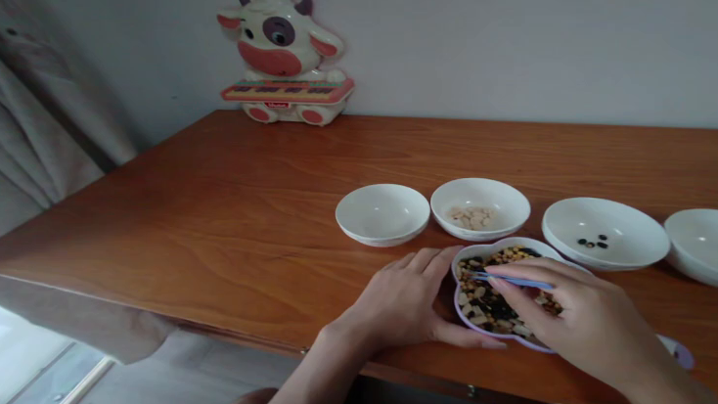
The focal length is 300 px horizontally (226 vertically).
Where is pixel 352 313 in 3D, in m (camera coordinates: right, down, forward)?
(-0.004, 0.141, 0.299)

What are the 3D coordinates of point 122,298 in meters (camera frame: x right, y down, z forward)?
(-0.290, 0.157, 0.413)

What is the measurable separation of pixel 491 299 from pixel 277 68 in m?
0.66

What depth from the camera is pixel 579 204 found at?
1.117 feet

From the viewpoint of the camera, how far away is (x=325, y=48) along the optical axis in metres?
0.58

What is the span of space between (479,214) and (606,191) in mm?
209

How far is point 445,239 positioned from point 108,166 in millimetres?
693

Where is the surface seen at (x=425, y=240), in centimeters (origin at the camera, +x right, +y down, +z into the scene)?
(8.9, 6.7, 39.6)

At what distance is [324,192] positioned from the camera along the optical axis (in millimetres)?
512

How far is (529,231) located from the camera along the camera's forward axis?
1.265 ft

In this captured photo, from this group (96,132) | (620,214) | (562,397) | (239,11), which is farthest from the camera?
(96,132)

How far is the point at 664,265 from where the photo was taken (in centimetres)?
29.9

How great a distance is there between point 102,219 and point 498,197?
2.081 feet

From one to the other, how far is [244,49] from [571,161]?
0.68 metres

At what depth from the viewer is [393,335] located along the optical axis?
27.3 centimetres

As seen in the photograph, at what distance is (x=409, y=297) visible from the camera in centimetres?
28.6

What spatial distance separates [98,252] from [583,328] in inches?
24.20

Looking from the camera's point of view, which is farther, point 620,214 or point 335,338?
point 620,214

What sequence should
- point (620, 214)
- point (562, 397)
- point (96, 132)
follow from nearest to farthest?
1. point (562, 397)
2. point (620, 214)
3. point (96, 132)

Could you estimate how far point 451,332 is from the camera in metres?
0.28

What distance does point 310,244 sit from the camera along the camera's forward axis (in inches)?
16.78

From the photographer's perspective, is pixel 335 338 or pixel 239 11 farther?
pixel 239 11

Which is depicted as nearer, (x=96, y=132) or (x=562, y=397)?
(x=562, y=397)
